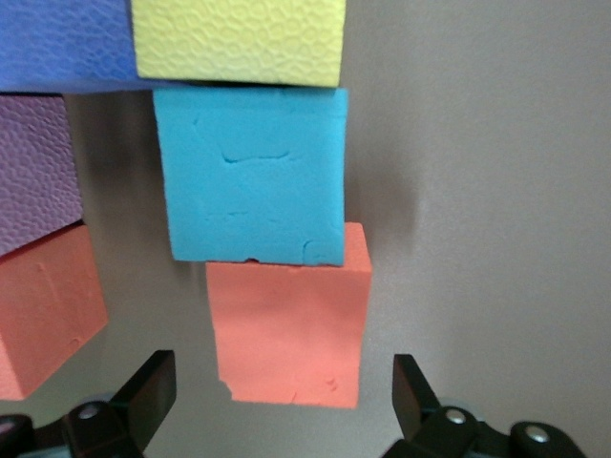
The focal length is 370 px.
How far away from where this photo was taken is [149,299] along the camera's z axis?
20.6 cm

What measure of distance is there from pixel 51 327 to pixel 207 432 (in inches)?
4.68

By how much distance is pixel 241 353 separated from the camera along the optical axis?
14.1cm

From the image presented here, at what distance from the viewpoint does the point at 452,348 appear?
0.20 m

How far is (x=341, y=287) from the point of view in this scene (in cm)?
12.9

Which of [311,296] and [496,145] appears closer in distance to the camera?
[311,296]

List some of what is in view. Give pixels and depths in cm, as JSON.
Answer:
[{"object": "blue cube", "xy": [249, 189], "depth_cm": 12.1}, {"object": "pale yellow cube", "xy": [239, 40], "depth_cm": 10.2}, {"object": "orange cube", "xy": [288, 324], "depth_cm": 13.5}]

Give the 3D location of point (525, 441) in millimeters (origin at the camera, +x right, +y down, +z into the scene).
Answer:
(55, 53, 93)

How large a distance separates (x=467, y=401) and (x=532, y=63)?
0.18 meters

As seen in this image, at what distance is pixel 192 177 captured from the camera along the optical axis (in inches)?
4.79

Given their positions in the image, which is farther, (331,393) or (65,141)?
(65,141)

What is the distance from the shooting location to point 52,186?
17.0cm

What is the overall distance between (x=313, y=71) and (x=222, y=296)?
0.265ft

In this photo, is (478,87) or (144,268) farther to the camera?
(144,268)

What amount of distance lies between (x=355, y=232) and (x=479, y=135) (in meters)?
0.07

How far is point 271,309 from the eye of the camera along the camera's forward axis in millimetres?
133

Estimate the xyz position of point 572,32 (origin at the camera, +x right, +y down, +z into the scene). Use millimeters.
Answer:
(108, -82, 151)

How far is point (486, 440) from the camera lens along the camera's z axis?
0.330ft
